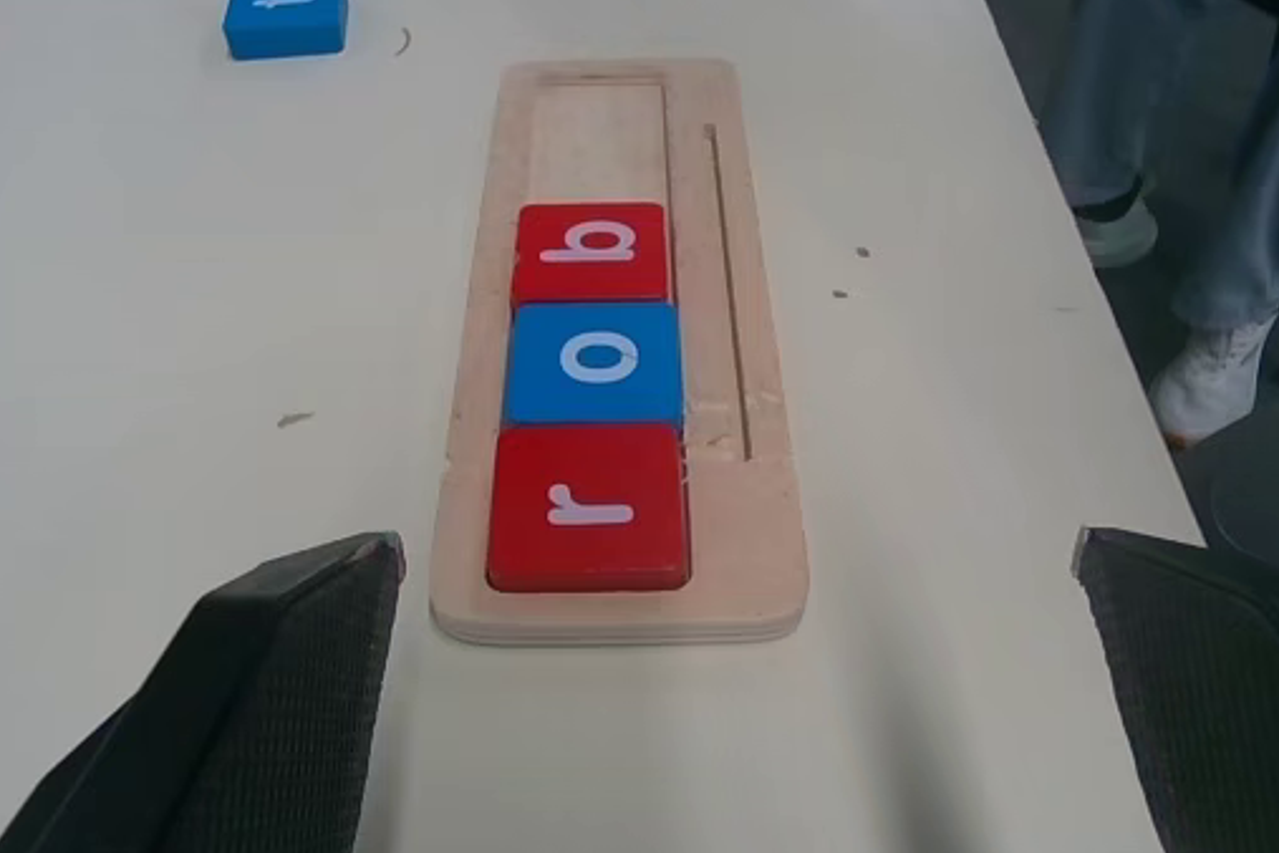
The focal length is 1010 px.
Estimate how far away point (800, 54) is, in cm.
30.1
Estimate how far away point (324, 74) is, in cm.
29.5
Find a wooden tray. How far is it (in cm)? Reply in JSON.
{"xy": [586, 129], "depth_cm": 27.1}
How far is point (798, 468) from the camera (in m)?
0.202
